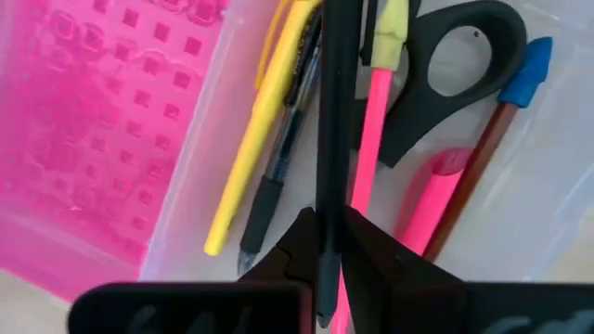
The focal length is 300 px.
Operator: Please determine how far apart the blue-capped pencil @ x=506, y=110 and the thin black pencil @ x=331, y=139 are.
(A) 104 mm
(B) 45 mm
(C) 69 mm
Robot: (C) 69 mm
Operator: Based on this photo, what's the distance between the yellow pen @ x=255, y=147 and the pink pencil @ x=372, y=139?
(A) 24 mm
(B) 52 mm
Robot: (B) 52 mm
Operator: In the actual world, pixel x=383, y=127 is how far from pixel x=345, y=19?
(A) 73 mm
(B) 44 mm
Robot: (B) 44 mm
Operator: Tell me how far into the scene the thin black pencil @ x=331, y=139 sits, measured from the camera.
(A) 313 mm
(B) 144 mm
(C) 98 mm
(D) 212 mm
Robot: (C) 98 mm
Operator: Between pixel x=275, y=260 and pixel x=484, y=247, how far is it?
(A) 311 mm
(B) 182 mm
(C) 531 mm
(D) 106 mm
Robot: (D) 106 mm
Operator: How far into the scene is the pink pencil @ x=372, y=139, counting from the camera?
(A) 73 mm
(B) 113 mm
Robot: (B) 113 mm
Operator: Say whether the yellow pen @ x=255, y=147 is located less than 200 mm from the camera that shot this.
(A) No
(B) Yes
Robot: (B) Yes
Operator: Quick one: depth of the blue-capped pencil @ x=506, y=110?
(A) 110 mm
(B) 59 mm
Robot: (A) 110 mm
